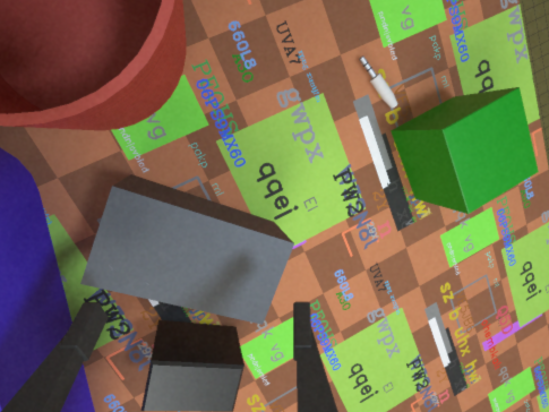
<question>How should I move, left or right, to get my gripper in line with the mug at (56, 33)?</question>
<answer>left</answer>
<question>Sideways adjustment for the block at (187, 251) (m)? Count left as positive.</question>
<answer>0.013</answer>
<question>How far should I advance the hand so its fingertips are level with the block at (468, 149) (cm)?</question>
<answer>8.5</answer>
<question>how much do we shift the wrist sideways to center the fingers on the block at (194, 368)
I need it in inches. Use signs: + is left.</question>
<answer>0.6</answer>
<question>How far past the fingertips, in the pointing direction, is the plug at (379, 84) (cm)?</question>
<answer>13.2</answer>
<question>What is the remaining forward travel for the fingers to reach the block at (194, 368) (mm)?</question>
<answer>8</answer>
